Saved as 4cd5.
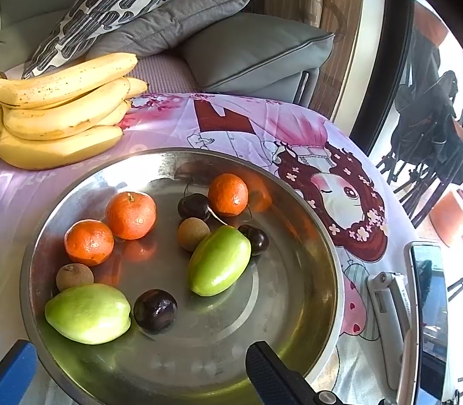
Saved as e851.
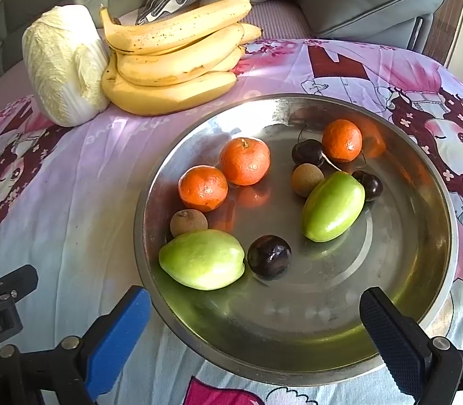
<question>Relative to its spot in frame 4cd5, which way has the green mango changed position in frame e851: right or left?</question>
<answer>right</answer>
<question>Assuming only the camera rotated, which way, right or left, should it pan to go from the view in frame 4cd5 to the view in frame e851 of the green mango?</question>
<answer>left</answer>
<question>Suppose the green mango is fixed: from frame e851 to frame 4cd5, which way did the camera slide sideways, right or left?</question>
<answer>right</answer>
